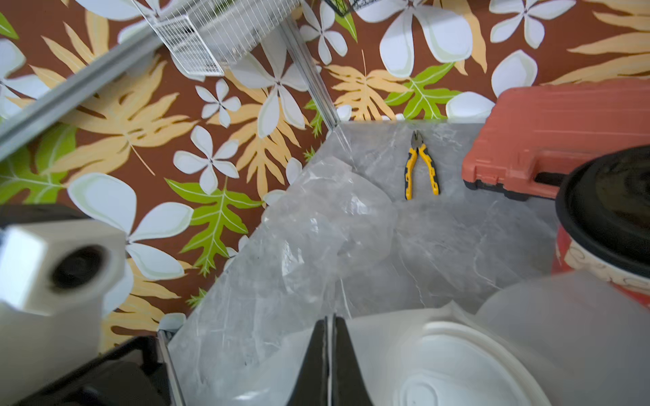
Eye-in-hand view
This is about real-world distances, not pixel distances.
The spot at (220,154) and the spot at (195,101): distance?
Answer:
Roughly 11.9 cm
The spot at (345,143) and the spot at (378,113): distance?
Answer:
Roughly 12.5 cm
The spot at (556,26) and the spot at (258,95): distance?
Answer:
Roughly 57.4 cm
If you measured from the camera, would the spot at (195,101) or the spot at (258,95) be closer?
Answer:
The spot at (195,101)
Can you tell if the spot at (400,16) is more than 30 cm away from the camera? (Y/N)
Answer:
Y
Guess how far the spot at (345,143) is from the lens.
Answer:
Roughly 64.7 cm
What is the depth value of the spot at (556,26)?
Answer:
Roughly 33.1 cm
